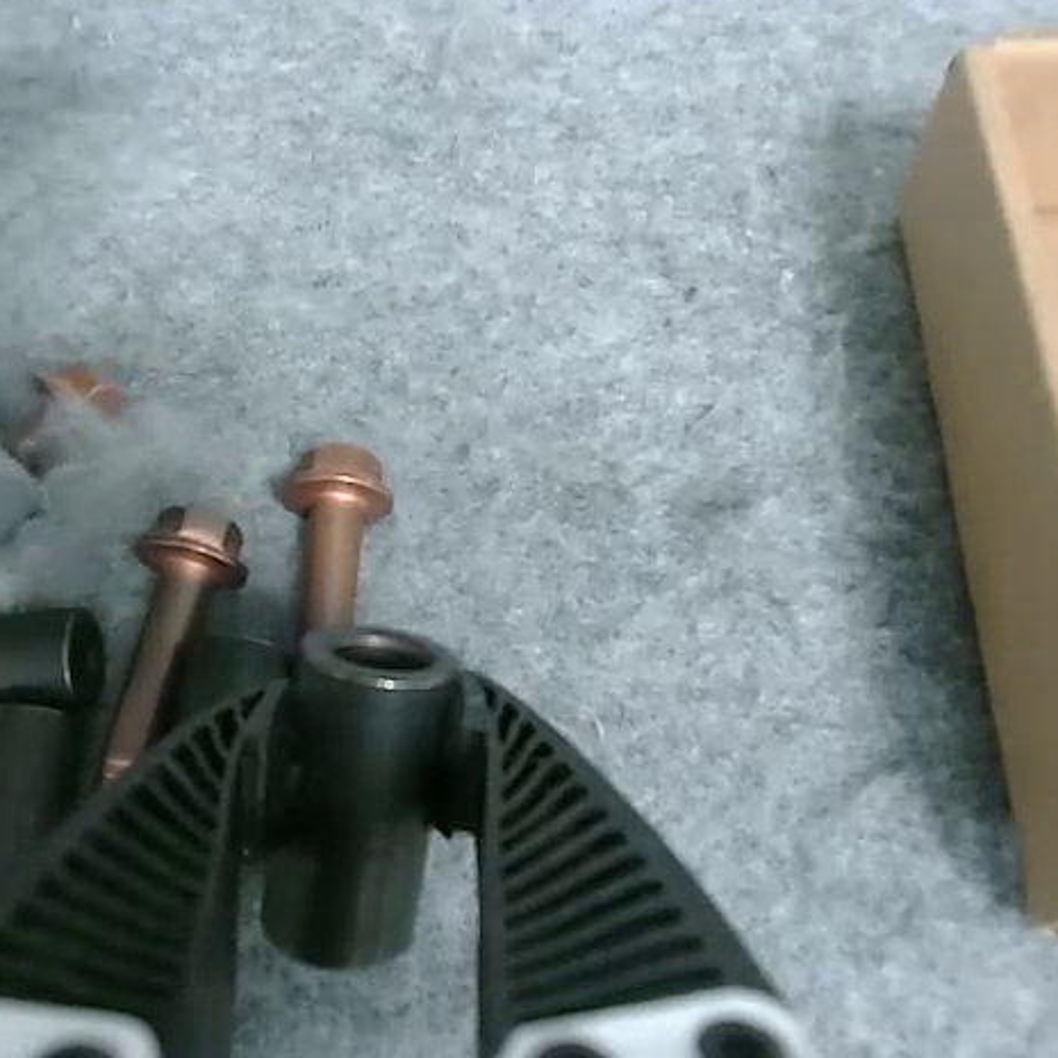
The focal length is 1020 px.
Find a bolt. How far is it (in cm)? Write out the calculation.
Location: (335, 488)
Endpoints: (328, 444), (354, 608)
Size in the image = sqrt((354 - 328)^2 + (608 - 444)^2) = 166 px
True size: about 3.0 cm
Depth = focal length * true size / size in the image = 1020 * 3.0 / 166 = 18.4 cm
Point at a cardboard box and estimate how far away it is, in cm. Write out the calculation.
Location: (1013, 194)
Endpoints: (1011, 39), (1011, 797)
Size in the image = 797 - 39 = 758 px
True size: about 13.2 cm
Depth = focal length * true size / size in the image = 1020 * 13.2 / 758 = 17.8 cm
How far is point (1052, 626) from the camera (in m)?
0.144
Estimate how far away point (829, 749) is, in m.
0.163
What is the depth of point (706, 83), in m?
0.241
